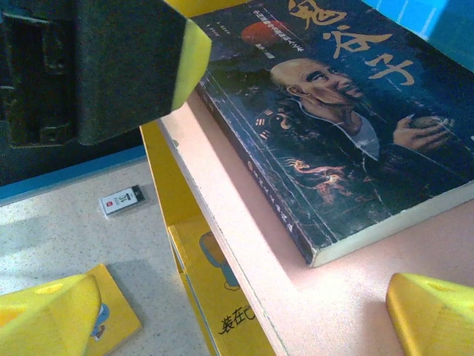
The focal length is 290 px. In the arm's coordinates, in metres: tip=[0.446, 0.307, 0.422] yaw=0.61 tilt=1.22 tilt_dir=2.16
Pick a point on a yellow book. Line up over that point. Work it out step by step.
Yellow book: pixel (222, 301)
Going straight down, the gripper lands at: (240, 299)
Gap right in the image ≈ -0.008 m
Gap up in the image ≈ 0.093 m
Image right, in the arm's axes = (cos(yaw), sin(yaw)) = (cos(0.61), sin(0.61)) = (0.820, 0.573)
Image up, in the arm's axes = (-sin(yaw), cos(yaw)) = (-0.573, 0.820)
Move = gap right · image right + gap up · image up = -0.008 · (0.820, 0.573) + 0.093 · (-0.573, 0.820) = (-0.060, 0.072) m
Goal = tip + move = (0.446, 0.307) + (-0.060, 0.072) = (0.386, 0.379) m
Length of the move = √((-0.060)² + 0.072²) = 0.094 m
Lined up before the move (within 0.02 m)? 0.094 ≥ 0.02, so no
